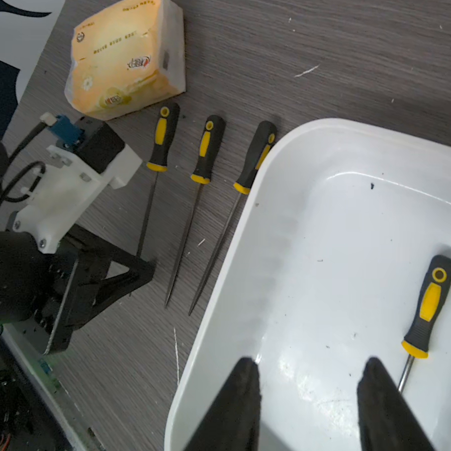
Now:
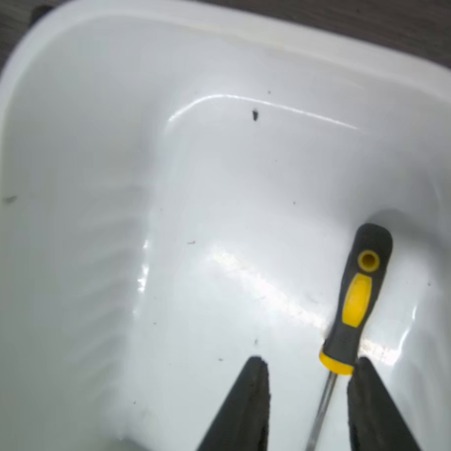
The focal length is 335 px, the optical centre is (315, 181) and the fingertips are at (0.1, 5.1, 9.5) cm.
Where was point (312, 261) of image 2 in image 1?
[397, 281]
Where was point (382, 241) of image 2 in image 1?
[448, 264]
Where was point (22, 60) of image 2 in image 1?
[282, 143]
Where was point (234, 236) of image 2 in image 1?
[347, 260]
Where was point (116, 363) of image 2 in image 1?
[254, 340]
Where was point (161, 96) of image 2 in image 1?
[322, 169]
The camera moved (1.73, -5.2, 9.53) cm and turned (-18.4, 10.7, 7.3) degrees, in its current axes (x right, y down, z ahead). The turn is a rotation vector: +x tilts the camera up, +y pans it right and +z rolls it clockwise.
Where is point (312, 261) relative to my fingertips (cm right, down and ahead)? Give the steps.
Same point in image 1: (397, 281)
Lens distortion: small
Corrected for the turn = (397, 281) rotated by (18.4, -10.7, -7.3) degrees = (335, 163)
Shift in y = 163 - 261 = -98 px
Pixels from centre = 163 - 181 = -18 px
Depth = (focal length · move down - pixels from centre · move ahead) / shift = (335 · (-5.2) - (-18) · 9.53) / (-98) = (-1742 - (-171.54)) / (-98) = -1570.46 / (-98) = 16.0 cm
Right of the camera ≈ -0.1 cm
Down from the camera ≈ 3.6 cm
From the fingertips = (right, down, depth) - fingertips = (-0.1, 3.6, 16.0) - (0.1, 5.1, 9.5) = (-0.2, -1.5, 6.5) cm
Between the fingers? no
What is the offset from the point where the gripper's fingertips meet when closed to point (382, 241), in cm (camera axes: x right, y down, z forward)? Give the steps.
Same point in image 1: (448, 264)
Lens distortion: small
Corrected for the turn = (448, 264) rotated by (18.4, -10.7, -7.3) degrees = (380, 141)
Shift in y = 141 - 241 = -100 px
Pixels from centre = 141 - 181 = -40 px
Depth = (focal length · move down - pixels from centre · move ahead) / shift = (335 · (-5.2) - (-40) · 9.53) / (-100) = (-1742 - (-381.2)) / (-100) = -1360.8 / (-100) = 13.6 cm
Right of the camera = (x - centre x) · depth / focal length = (382 - 315) · 13.6 / 335 = 2.7 cm
Down from the camera = (y - centre y) · depth / focal length = (241 - 181) · 13.6 / 335 = 2.4 cm
From the fingertips = (right, down, depth) - fingertips = (2.7, 2.4, 13.6) - (0.1, 5.1, 9.5) = (2.6, -2.7, 4.1) cm
Between the fingers? no
